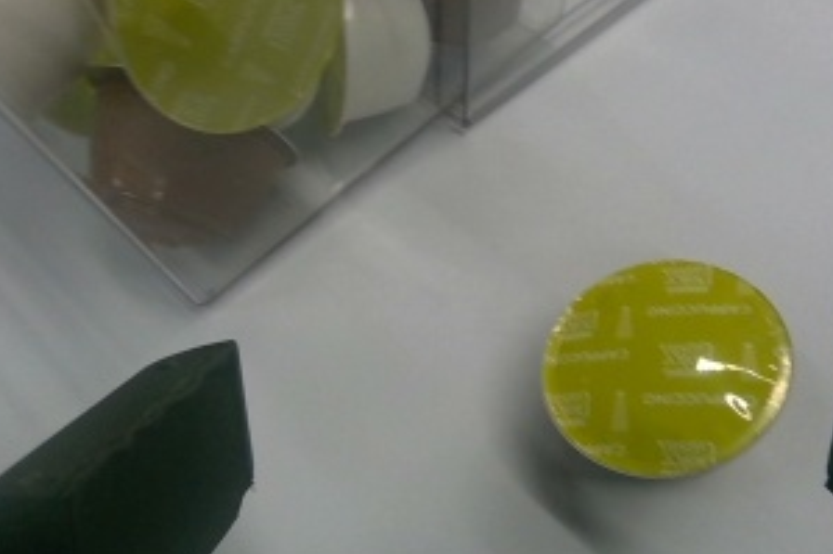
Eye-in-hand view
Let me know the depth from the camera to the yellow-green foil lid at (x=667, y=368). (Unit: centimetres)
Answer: Looks like 12.9 centimetres.
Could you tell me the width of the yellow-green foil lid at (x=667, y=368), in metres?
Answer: It measures about 0.052 metres.
